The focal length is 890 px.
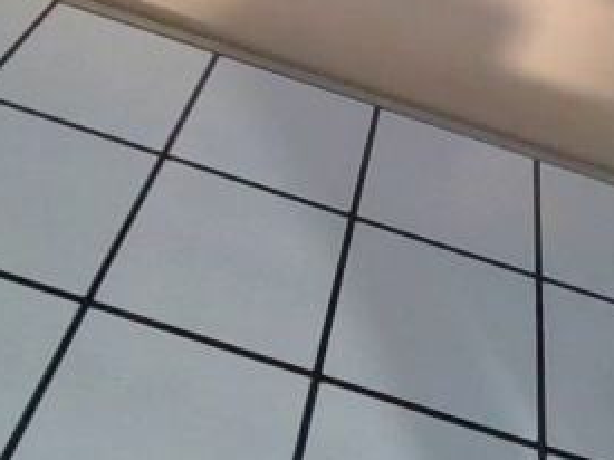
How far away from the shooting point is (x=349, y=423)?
1.194 feet

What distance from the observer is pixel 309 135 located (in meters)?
0.486

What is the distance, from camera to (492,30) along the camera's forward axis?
51.4 cm

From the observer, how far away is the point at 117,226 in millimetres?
405

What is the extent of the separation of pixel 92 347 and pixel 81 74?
6.94 inches

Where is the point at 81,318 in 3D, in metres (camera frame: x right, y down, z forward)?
(-0.091, 0.035, 0.367)

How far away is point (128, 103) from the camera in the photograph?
0.466m

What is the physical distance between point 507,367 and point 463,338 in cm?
2.4

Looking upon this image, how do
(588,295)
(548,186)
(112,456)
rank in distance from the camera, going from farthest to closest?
(548,186) > (588,295) > (112,456)

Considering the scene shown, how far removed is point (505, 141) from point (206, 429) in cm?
28.2

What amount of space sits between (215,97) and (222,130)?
28 millimetres

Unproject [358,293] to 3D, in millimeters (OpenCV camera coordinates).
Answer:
(24, 29, 413)

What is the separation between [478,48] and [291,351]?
0.241m

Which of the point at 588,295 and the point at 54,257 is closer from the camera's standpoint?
the point at 54,257

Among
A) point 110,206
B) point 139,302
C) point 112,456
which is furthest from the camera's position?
point 110,206

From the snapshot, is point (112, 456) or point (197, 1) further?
point (197, 1)

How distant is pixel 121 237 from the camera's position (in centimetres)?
40.1

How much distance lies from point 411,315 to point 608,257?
0.435ft

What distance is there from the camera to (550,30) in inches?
19.96

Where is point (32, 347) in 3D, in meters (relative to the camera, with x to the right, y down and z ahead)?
(-0.106, 0.044, 0.352)

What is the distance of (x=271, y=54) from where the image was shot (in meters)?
0.555

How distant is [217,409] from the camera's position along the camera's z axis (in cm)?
35.3

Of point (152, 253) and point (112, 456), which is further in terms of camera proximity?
point (152, 253)
